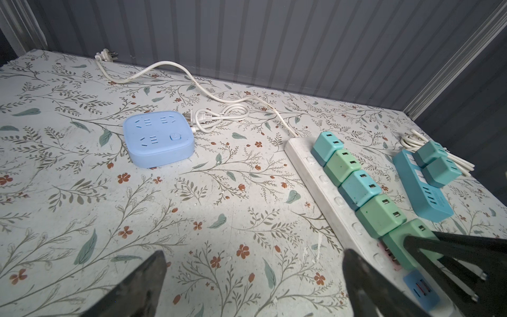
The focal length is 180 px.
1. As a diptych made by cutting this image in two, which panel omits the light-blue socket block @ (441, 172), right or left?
Left.
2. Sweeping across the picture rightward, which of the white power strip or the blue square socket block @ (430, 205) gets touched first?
The white power strip.
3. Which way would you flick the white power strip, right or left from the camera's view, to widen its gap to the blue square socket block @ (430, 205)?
Left.
